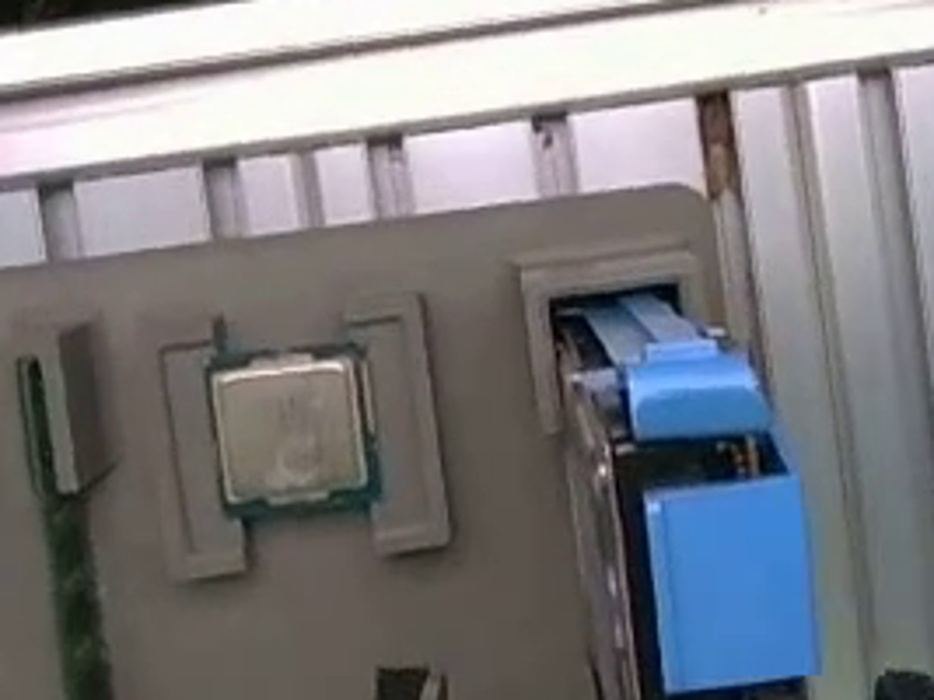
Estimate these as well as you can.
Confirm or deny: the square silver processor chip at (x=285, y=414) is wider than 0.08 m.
no
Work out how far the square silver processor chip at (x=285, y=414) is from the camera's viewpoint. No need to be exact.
approximately 31 cm
